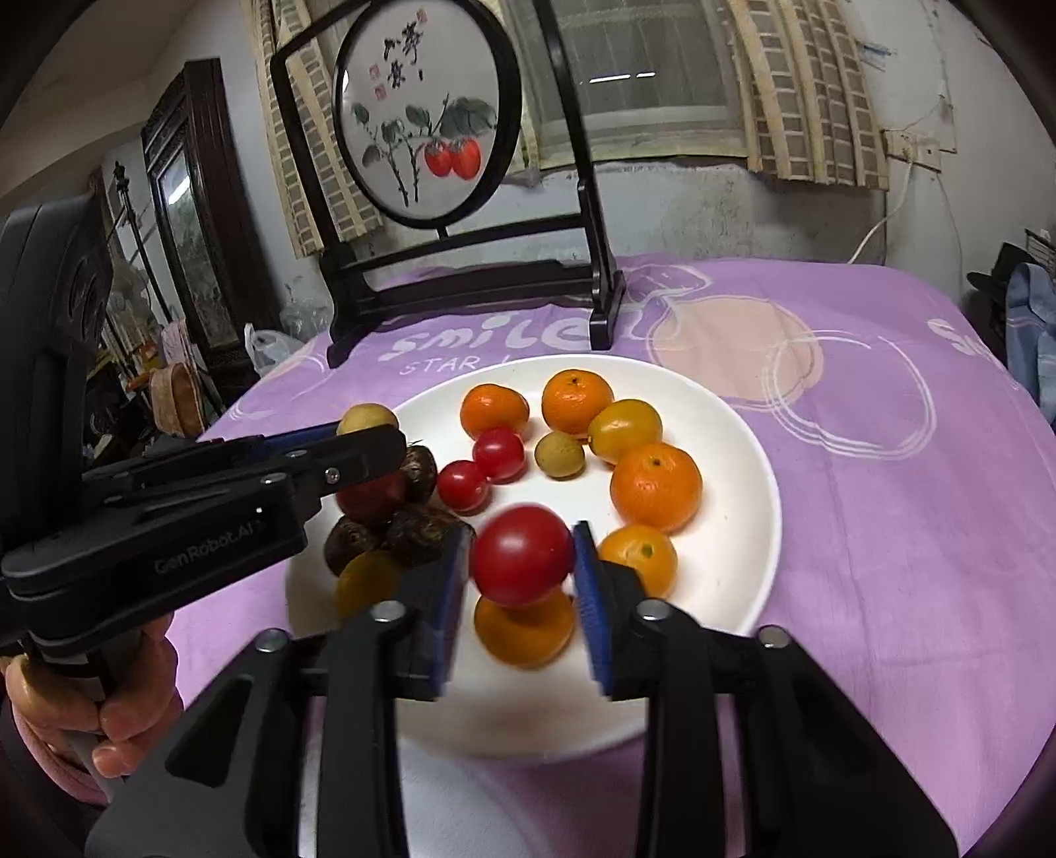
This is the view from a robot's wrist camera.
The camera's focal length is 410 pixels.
Prompt: If pixel rows were numbered from the bottom of the photo upward, which of the red tomato at (522, 555) or the small yellow fruit at (364, 415) would sit on a higher-numbered row?
Response: the small yellow fruit

Prompt: Explaining to a person looking back at the camera: is the red tomato at (522, 555) on their right or left relative to the dark wrinkled fruit at (350, 540)?
Response: left

